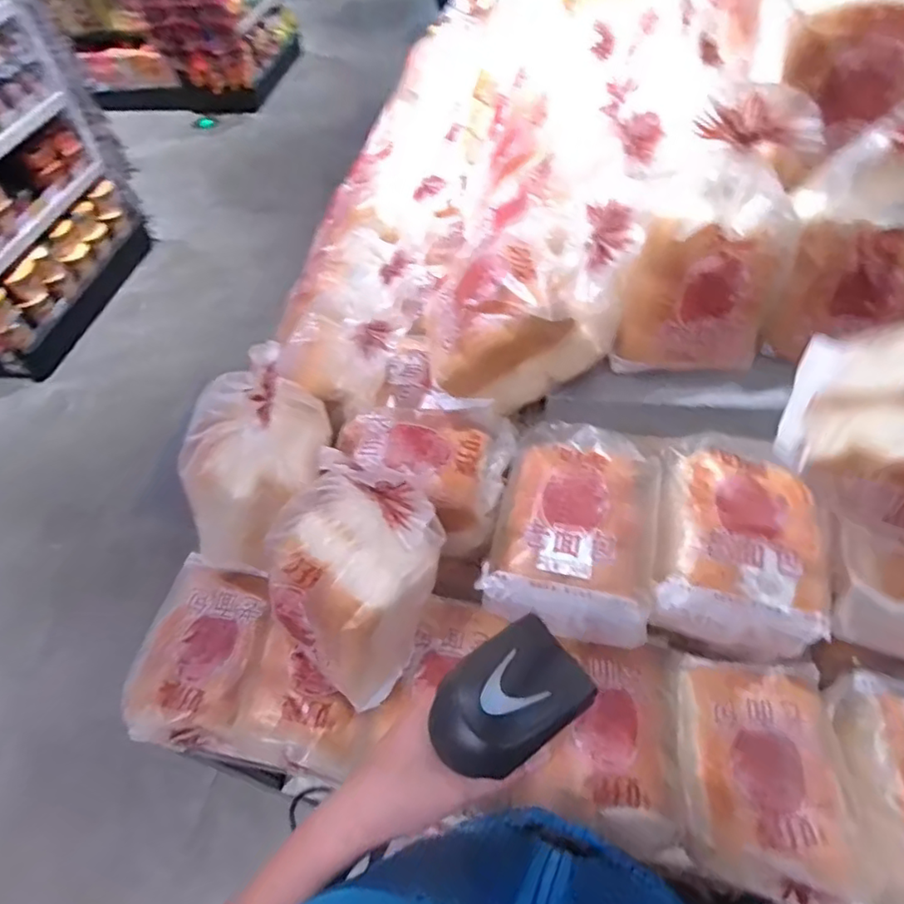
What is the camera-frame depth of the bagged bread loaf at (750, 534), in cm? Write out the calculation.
Opposite edges: (739, 439), (740, 658)
Real span across the view ~ 21.6 cm
Span in pixels = sqrt((740 - 739)**2 + (658 - 439)**2) = 219 px
Focal length ~ 590 px
Depth = focal length * real span / span in pixels = 590 * 21.6 / 219 = 58.2 cm
